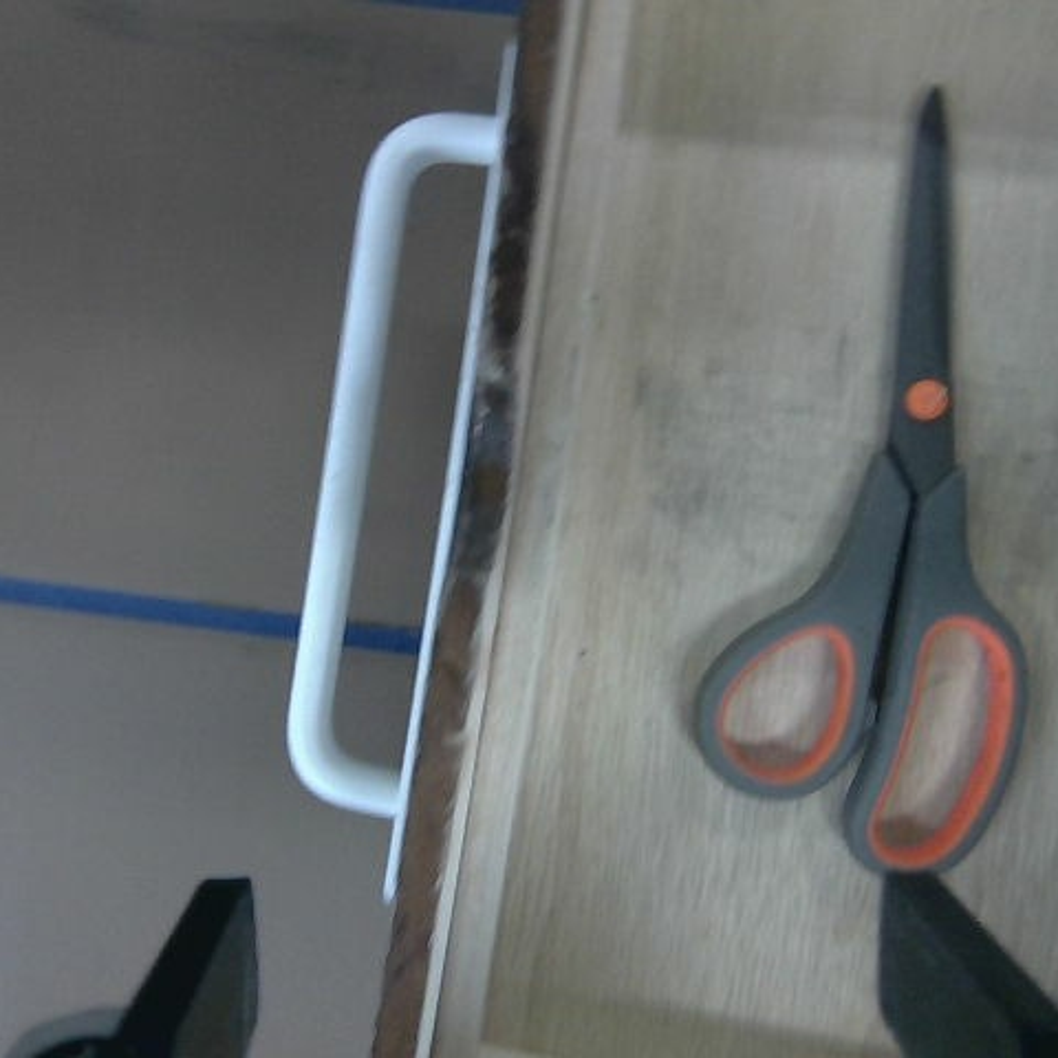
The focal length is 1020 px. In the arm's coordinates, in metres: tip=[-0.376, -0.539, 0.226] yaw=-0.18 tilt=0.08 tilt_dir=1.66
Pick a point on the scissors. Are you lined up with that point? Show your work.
Scissors: at (920, 662)
Going straight down, the gripper lands at: (538, 734)
Error right in the picture ≈ 0.095 m
Error up in the picture ≈ 0.022 m
Picture right, in the arm's axes = (cos(yaw), sin(yaw)) = (cos(-0.18), sin(-0.18)) = (0.984, -0.179)
Picture up, in the arm's axes = (-sin(yaw), cos(yaw)) = (0.179, 0.984)
Move = error right · picture right + error up · picture up = 0.095 · (0.984, -0.179) + 0.022 · (0.179, 0.984) = (0.097, 0.005) m
New position = tip + move = (-0.376, -0.539) + (0.097, 0.005) = (-0.279, -0.534) m
Length of the move = √(0.097² + 0.005²) = 0.097 m
Lined up (within 0.02 m)? 0.097 ≥ 0.02, so no
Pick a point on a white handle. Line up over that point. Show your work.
White handle: at (428, 142)
Going straight down, the gripper lands at: (538, 734)
Error right in the picture ≈ -0.026 m
Error up in the picture ≈ 0.148 m
Picture right, in the arm's axes = (cos(yaw), sin(yaw)) = (cos(-0.18), sin(-0.18)) = (0.984, -0.179)
Picture up, in the arm's axes = (-sin(yaw), cos(yaw)) = (0.179, 0.984)
Move = error right · picture right + error up · picture up = -0.026 · (0.984, -0.179) + 0.148 · (0.179, 0.984) = (0.001, 0.150) m
New position = tip + move = (-0.376, -0.539) + (0.001, 0.150) = (-0.375, -0.389) m
Length of the move = √(0.001² + 0.150²) = 0.150 m
Lined up before moving (within 0.02 m)? 0.150 ≥ 0.02, so no
